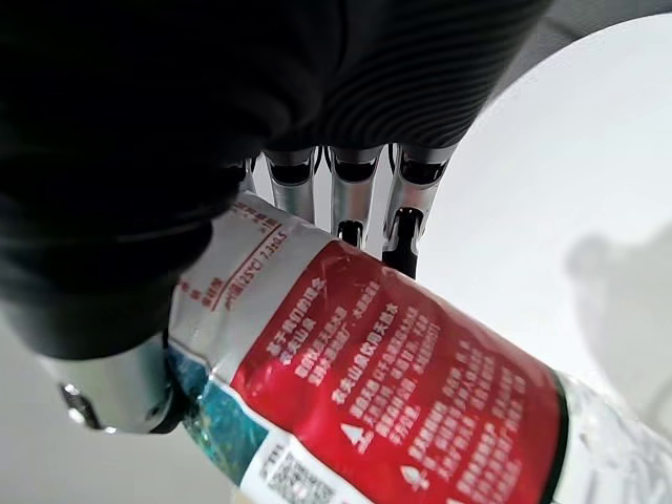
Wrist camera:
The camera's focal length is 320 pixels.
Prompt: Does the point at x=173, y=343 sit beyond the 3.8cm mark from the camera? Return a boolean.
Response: True

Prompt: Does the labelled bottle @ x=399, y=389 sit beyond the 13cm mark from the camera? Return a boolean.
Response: False

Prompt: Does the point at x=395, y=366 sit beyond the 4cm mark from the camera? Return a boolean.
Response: True

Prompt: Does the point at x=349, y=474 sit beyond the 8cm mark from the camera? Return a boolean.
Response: False

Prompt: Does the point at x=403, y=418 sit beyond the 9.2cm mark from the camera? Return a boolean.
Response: False

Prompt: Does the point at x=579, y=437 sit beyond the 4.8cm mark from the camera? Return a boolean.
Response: True

